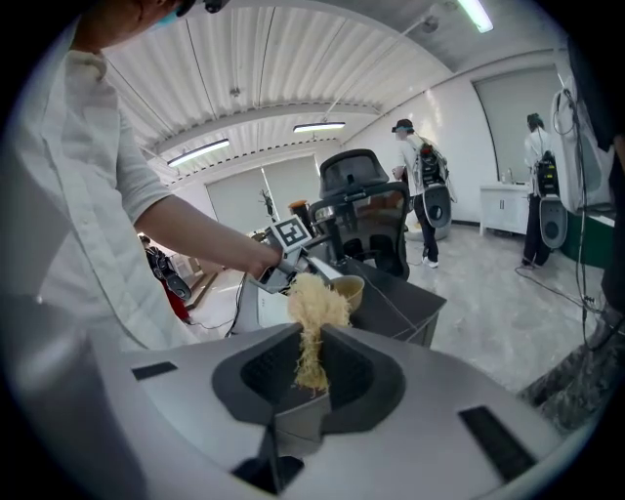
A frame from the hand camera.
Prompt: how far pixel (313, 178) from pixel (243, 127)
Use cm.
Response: 260

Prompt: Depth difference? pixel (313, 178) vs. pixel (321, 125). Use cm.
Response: 188

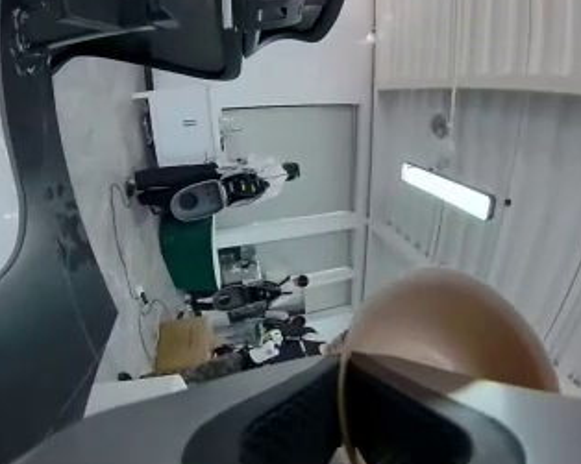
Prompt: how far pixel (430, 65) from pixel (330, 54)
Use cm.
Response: 128

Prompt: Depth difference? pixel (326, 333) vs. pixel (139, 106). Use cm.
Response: 236

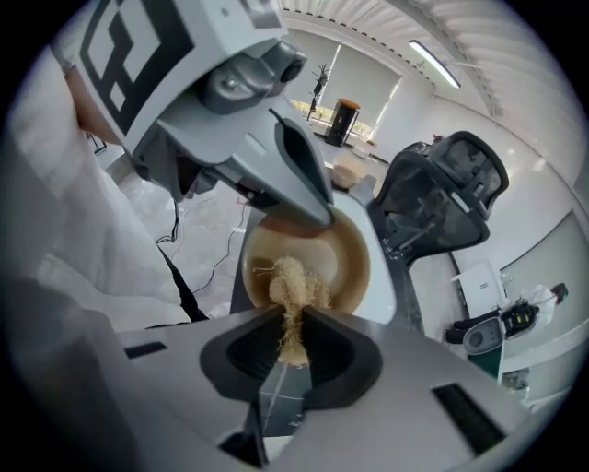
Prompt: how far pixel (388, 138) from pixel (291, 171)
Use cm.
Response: 479

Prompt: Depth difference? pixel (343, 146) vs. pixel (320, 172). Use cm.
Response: 319

